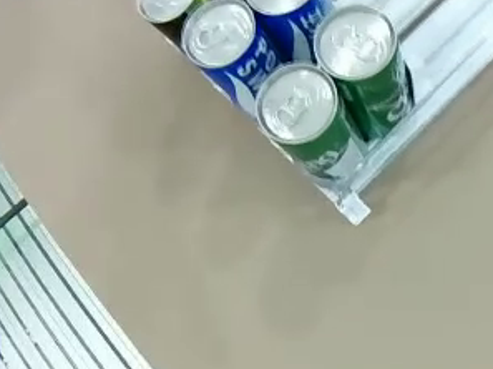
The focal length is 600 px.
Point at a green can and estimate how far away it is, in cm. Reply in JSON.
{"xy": [301, 115], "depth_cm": 35.7}
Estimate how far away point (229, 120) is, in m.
0.522
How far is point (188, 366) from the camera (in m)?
0.505
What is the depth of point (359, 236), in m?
0.485
